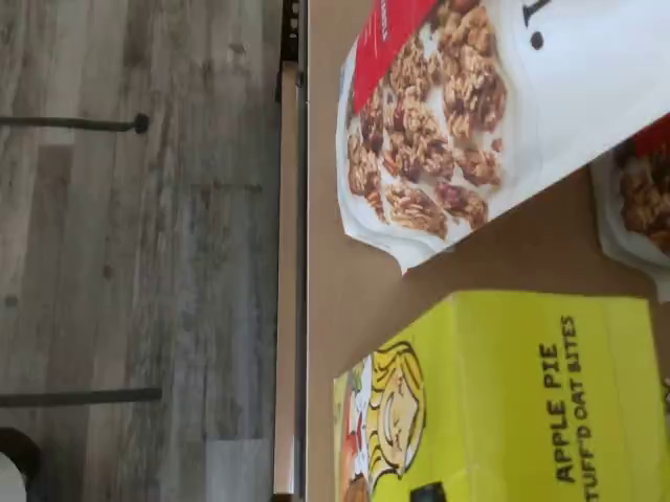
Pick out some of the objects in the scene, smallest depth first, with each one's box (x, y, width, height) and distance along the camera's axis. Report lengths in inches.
1. yellow snack box: [334, 292, 336, 210]; 5.2 in
2. white granola bag: [336, 0, 334, 272]; 8.1 in
3. white granola bag: [591, 115, 79, 187]; 11.5 in

